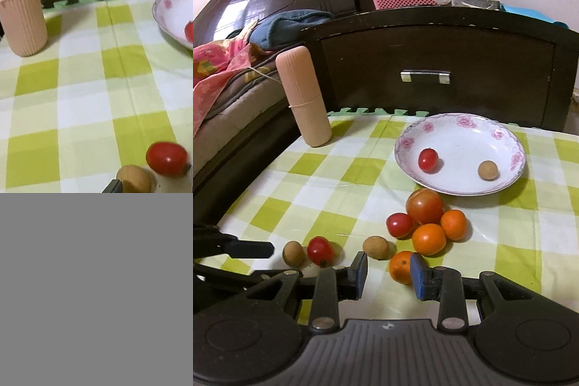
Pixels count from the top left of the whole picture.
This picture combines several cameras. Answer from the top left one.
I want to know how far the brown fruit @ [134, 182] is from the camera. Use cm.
roughly 17.4 centimeters
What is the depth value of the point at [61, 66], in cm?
roughly 31.1 centimeters
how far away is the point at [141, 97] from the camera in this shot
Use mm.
roughly 260 millimeters
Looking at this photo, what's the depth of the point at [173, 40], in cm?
roughly 31.9 centimeters
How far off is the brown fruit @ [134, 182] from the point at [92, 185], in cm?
roughly 4.4 centimeters
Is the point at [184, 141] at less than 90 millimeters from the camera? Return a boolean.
false
